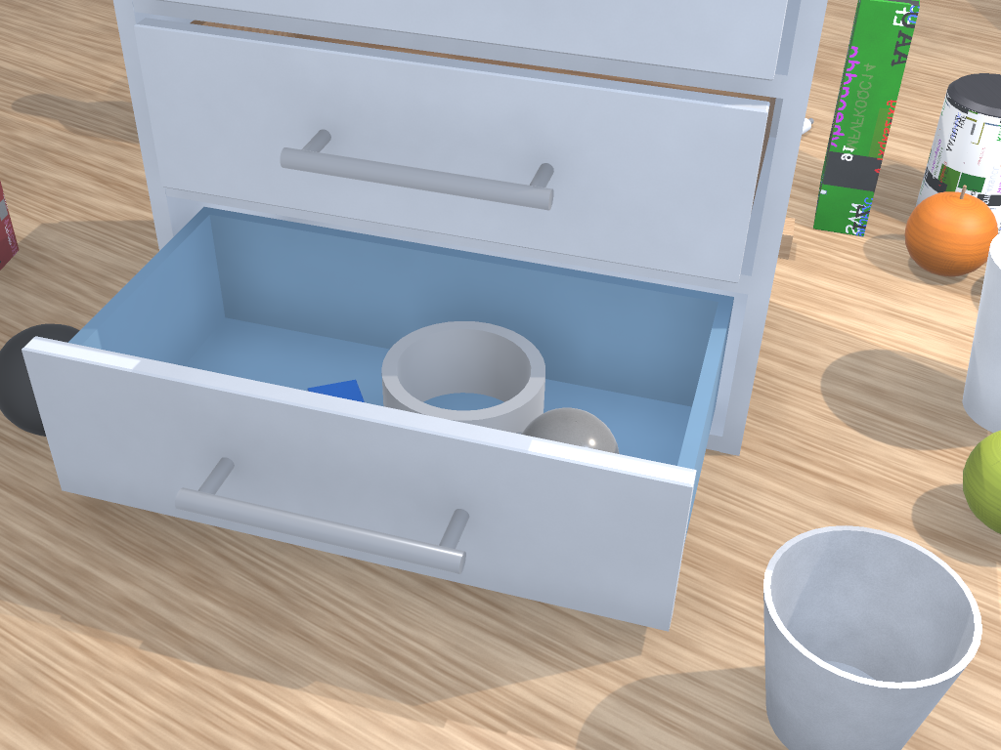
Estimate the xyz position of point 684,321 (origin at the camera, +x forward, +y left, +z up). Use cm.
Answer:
(67.6, -10.7, 3.1)

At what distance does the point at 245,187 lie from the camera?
2.194 ft

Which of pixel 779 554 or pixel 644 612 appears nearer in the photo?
pixel 779 554

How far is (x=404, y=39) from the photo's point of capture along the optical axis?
600 millimetres

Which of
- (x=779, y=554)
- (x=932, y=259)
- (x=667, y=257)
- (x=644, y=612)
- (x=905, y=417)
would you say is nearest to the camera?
(x=779, y=554)

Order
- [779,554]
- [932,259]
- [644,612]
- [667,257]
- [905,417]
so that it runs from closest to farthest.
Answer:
[779,554] → [644,612] → [667,257] → [905,417] → [932,259]

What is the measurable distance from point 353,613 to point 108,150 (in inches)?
22.40

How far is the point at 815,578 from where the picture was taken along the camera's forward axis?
54.7 centimetres

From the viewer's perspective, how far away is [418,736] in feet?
1.764

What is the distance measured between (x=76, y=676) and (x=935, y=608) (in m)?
0.404

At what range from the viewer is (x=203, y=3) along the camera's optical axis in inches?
23.87

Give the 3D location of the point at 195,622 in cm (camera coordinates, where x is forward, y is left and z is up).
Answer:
(58.8, 15.4, -12.5)

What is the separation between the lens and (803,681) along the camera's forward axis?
0.491 meters

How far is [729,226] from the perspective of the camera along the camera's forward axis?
597 mm

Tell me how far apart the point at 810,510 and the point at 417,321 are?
0.862 feet

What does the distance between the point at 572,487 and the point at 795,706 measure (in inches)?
5.35

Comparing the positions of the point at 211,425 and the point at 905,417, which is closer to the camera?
the point at 211,425

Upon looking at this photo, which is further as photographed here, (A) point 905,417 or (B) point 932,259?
(B) point 932,259

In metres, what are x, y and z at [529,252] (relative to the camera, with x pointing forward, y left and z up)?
(0.655, -0.016, 0.069)

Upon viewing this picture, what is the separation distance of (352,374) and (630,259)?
20.2 centimetres

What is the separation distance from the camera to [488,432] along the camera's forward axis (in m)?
0.539

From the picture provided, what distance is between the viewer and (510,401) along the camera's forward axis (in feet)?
2.081

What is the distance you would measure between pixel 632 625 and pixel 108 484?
28.9 centimetres
